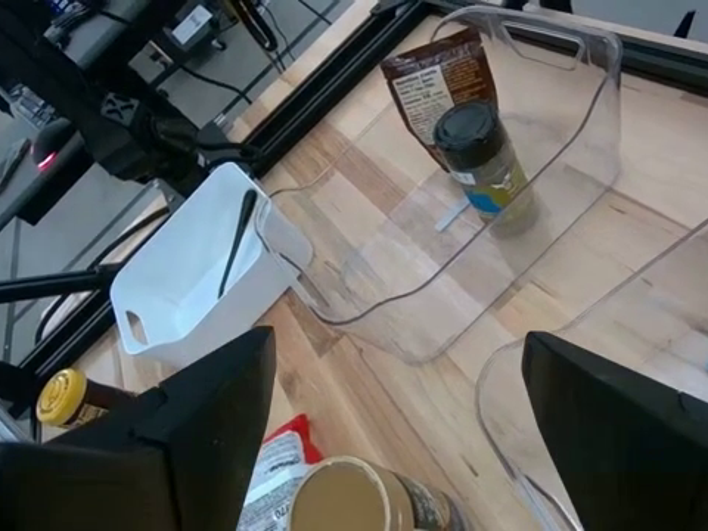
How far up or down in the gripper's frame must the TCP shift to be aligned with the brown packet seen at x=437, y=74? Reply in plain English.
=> The up/down offset of the brown packet seen at x=437, y=74 from the tool axis, in the gripper's frame, is 6.5 cm up.
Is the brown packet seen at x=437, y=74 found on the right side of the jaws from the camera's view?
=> Yes.
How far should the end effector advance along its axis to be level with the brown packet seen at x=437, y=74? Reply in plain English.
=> Along the tool axis, the brown packet seen at x=437, y=74 sits beyond the tool tip by 29.6 cm.
